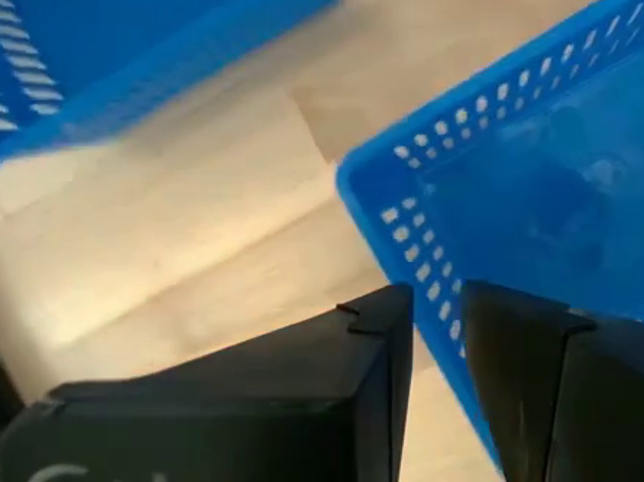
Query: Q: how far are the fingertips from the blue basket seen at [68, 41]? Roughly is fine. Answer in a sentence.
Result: The separation between the fingertips and the blue basket seen at [68, 41] measures 0.20 meters.
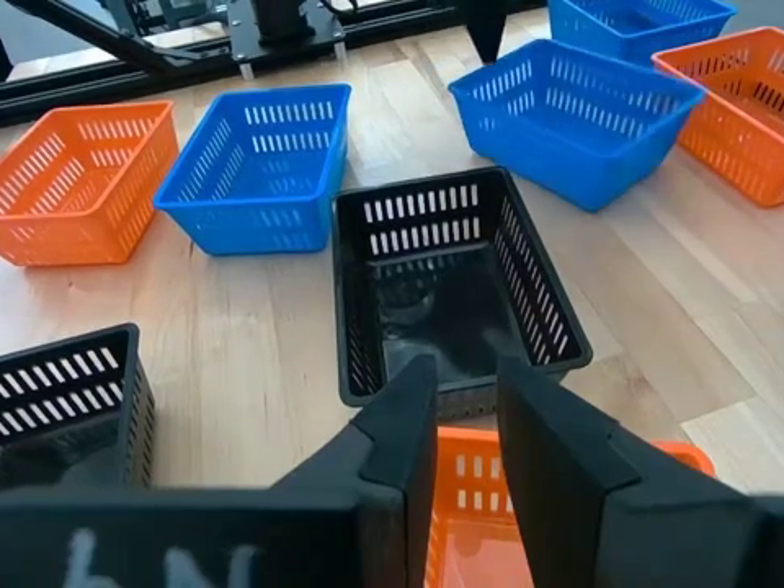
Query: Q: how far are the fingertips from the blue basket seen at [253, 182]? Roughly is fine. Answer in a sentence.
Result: The separation between the fingertips and the blue basket seen at [253, 182] measures 0.39 meters.
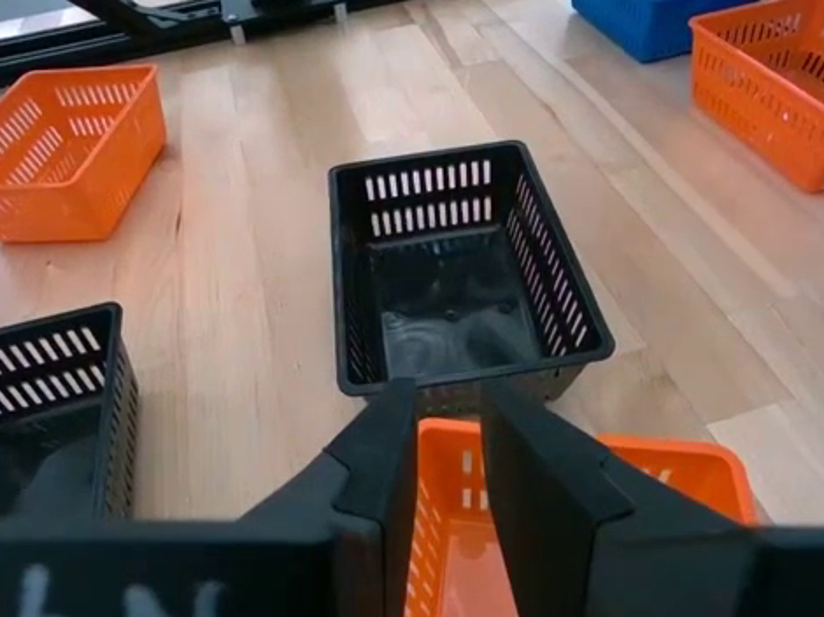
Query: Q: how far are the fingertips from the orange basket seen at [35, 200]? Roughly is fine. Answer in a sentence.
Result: The separation between the fingertips and the orange basket seen at [35, 200] measures 0.35 meters.
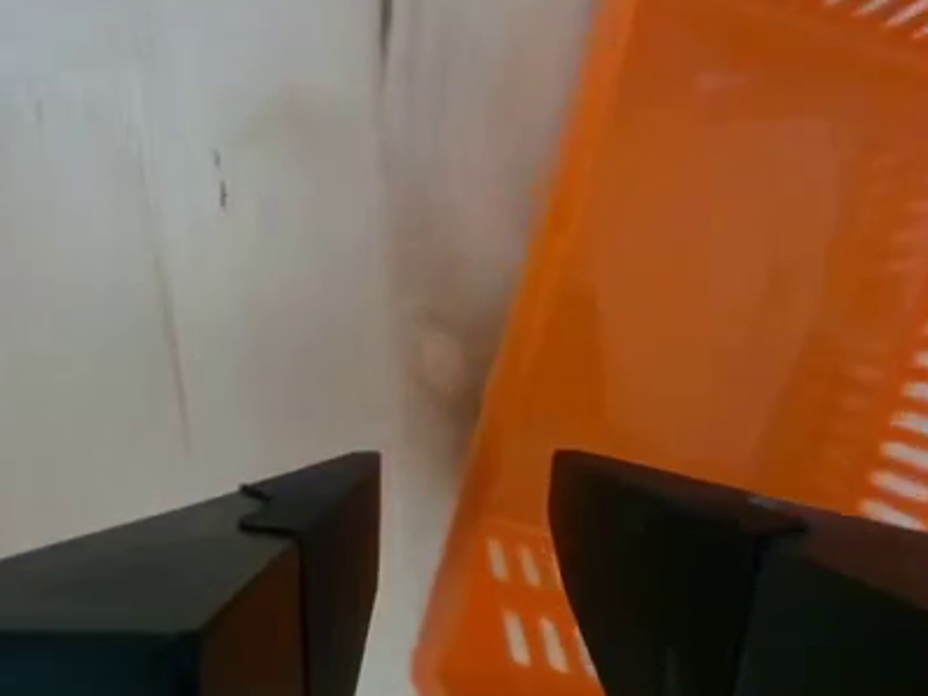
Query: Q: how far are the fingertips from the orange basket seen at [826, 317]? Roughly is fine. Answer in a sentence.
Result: The separation between the fingertips and the orange basket seen at [826, 317] measures 0.11 meters.
